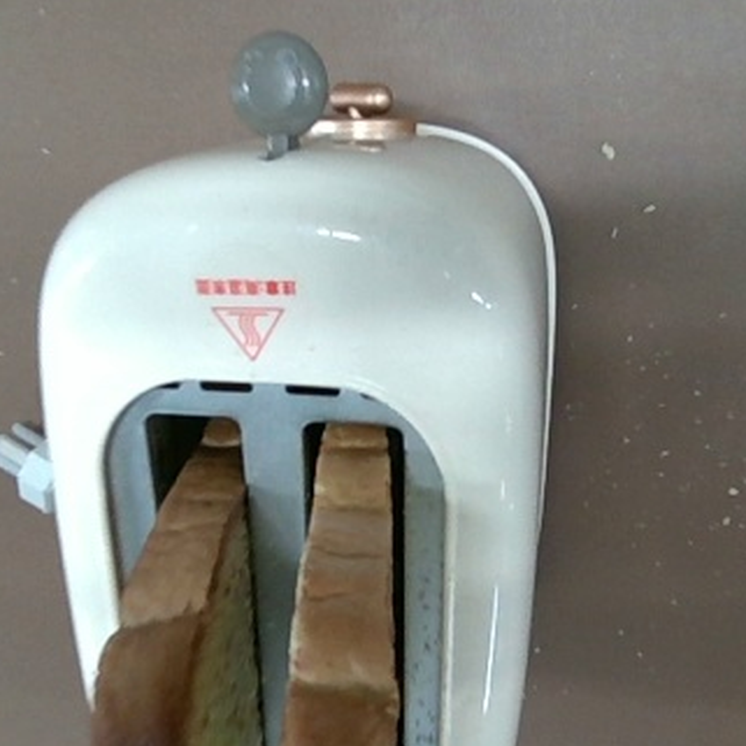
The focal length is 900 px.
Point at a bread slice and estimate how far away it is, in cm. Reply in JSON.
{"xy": [338, 742], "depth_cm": 12.7}
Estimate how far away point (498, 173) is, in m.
0.301
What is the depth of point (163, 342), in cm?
21.4
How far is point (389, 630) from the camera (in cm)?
14.5
